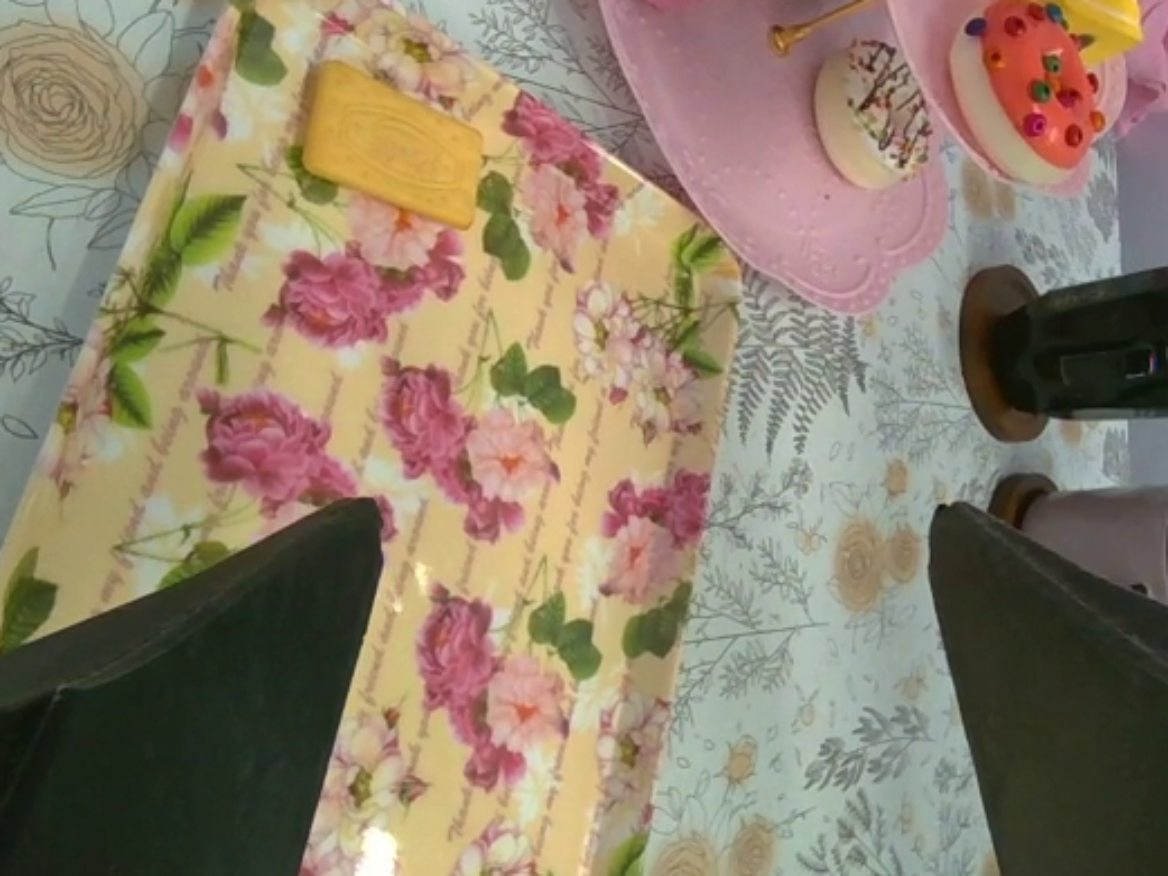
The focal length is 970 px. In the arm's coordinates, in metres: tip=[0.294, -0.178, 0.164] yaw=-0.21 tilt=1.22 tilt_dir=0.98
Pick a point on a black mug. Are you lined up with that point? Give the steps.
Black mug: at (1110, 350)
Where the gripper would land, going straight down: (245, 542)
Error right in the image ≈ 0.404 m
Error up in the image ≈ 0.110 m
Image right, in the arm's axes = (cos(yaw), sin(yaw)) = (cos(-0.21), sin(-0.21)) = (0.978, -0.208)
Image up, in the arm's axes = (-sin(yaw), cos(yaw)) = (0.208, 0.978)
Move = error right * image right + error up * image up = 0.404 * (0.978, -0.208) + 0.110 * (0.208, 0.978) = (0.418, 0.024) m
New position = tip + move = (0.294, -0.178) + (0.418, 0.024) = (0.712, -0.154) m
Length of the move = sqrt(0.418^2 + 0.024^2) = 0.419 m
Lined up (within 0.02 m)? 0.419 >= 0.02, so no
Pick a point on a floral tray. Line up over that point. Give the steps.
Floral tray: at (346, 350)
Where the gripper would land, going straight down: (245, 542)
Error right in the image ≈ 0.022 m
Error up in the image ≈ 0.056 m
Image right, in the arm's axes = (cos(yaw), sin(yaw)) = (cos(-0.21), sin(-0.21)) = (0.978, -0.208)
Image up, in the arm's axes = (-sin(yaw), cos(yaw)) = (0.208, 0.978)
Move = error right * image right + error up * image up = 0.022 * (0.978, -0.208) + 0.056 * (0.208, 0.978) = (0.033, 0.050) m
New position = tip + move = (0.294, -0.178) + (0.033, 0.050) = (0.327, -0.128) m
Length of the move = sqrt(0.033^2 + 0.050^2) = 0.060 m
Lined up to begin with (within 0.02 m)? 0.060 >= 0.02, so no
